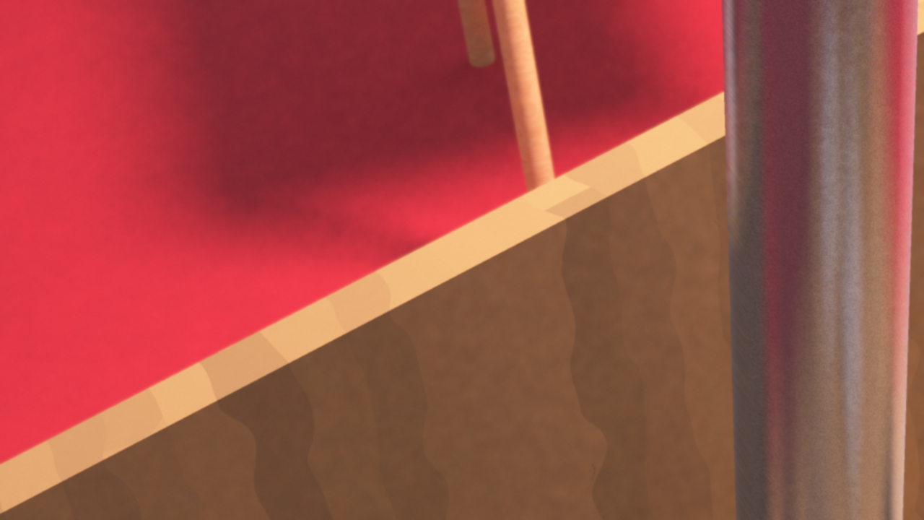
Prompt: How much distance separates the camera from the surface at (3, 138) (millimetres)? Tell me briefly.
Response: Roughly 2800mm.

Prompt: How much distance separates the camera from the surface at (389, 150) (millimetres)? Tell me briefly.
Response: Roughly 2667mm.

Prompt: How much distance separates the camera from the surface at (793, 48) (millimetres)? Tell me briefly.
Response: Roughly 611mm.

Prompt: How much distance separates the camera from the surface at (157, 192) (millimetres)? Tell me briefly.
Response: Roughly 2675mm.

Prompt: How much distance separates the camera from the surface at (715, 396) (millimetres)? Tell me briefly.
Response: Roughly 897mm.

